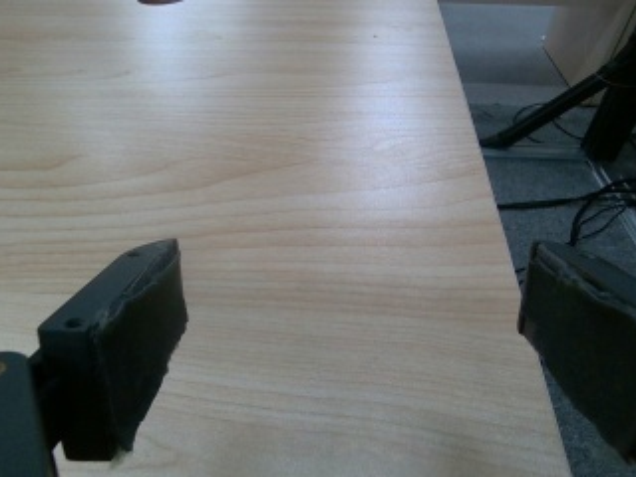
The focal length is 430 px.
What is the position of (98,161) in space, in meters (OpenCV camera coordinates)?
(-0.109, -0.038, 0.213)

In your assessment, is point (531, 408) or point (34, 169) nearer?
point (531, 408)

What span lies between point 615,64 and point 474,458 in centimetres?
151.1

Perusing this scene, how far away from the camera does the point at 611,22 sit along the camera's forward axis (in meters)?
1.544

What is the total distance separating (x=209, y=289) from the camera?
0.156 metres

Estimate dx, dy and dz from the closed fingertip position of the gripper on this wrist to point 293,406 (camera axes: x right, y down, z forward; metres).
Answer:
(-0.016, 0.043, 0.013)

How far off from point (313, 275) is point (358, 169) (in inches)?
2.65

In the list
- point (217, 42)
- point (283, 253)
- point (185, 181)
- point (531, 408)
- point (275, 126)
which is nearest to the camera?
point (531, 408)

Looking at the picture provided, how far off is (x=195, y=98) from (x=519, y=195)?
1.356 metres

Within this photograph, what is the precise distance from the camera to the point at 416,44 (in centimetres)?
31.1

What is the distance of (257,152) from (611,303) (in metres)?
0.175

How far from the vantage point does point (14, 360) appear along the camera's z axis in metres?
0.062

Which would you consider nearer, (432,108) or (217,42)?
(432,108)

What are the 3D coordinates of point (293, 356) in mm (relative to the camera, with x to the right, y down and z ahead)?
(-8, 37, 137)

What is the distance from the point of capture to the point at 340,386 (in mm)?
130

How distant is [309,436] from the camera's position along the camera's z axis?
0.120 meters

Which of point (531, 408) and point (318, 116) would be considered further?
point (318, 116)

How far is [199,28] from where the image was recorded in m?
0.343

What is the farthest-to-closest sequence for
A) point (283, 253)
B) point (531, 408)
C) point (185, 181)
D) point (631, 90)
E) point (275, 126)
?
point (631, 90)
point (275, 126)
point (185, 181)
point (283, 253)
point (531, 408)

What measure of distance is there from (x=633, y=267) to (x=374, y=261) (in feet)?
4.352

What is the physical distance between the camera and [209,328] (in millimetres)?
144

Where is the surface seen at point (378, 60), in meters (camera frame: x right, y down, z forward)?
(0.041, -0.121, 0.292)

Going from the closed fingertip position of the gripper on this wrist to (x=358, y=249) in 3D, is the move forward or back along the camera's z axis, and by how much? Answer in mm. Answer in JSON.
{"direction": "forward", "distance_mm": 57}

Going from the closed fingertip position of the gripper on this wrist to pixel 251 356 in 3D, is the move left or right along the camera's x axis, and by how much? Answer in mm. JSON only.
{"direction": "left", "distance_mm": 30}

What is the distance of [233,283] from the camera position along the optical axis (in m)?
0.158

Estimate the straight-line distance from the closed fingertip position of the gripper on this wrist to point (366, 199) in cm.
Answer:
8.2

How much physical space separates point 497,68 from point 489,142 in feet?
2.041
